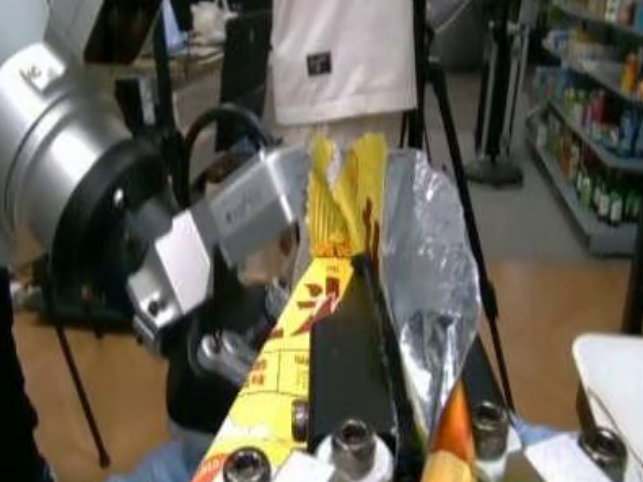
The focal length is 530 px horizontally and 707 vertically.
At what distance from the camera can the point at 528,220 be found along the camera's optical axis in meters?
3.006

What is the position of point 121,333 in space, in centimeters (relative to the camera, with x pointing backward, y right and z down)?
(-215.7, -82.3, 28.5)

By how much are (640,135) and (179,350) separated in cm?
284.1

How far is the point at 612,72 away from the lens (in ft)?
9.223

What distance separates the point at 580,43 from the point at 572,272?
1479 mm

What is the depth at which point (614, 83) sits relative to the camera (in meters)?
2.709

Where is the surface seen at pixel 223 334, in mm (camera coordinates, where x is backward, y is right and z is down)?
(-241, -45, 32)

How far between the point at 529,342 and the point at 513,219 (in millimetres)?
1109

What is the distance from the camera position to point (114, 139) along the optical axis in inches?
10.34

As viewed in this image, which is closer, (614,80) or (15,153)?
(15,153)

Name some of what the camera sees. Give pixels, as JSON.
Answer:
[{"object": "wrapper", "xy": [430, 262]}]

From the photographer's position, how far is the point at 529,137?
423.3 centimetres

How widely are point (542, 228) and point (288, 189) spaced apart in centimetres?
294.9

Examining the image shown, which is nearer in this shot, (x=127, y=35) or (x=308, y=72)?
(x=127, y=35)

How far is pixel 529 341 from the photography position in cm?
206.3

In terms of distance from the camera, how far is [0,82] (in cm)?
25.3

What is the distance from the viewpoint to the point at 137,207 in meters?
0.255

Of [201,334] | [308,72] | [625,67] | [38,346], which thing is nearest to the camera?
[201,334]
